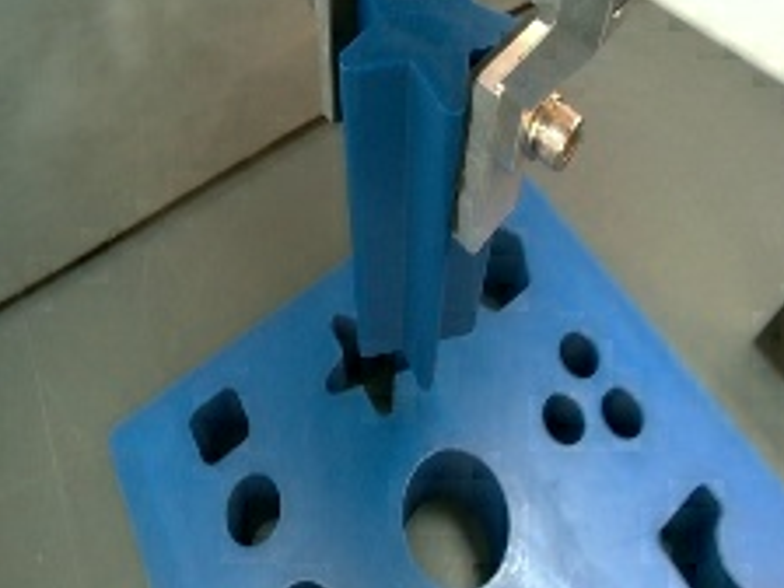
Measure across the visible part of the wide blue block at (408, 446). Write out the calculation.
True size ≈ 27.5 cm
Opposite edges: (113, 446), (747, 446)
Size in pixels = 747 − 113 = 634 px
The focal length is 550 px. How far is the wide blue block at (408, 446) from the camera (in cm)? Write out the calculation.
Depth = focal length × true size ÷ size in pixels = 550 × 27.5 ÷ 634 = 23.9 cm
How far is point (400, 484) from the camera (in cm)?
23.0
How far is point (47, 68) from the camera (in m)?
0.323
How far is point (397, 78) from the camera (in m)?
0.125
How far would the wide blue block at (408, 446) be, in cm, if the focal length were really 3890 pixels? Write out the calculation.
Depth = focal length × true size ÷ size in pixels = 3890 × 27.5 ÷ 634 = 168.7 cm
